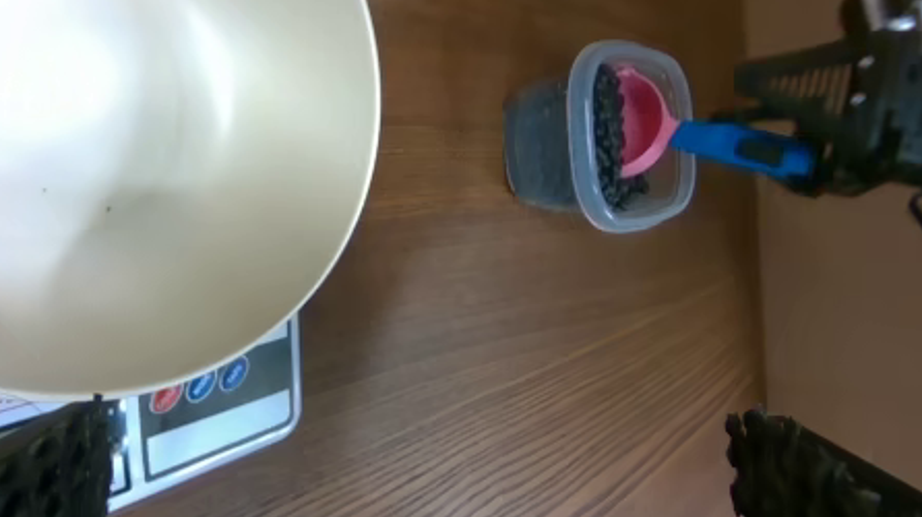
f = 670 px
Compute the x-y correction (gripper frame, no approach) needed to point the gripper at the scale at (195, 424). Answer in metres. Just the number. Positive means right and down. [-0.094, 0.120]
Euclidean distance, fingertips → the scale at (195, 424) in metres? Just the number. 0.199
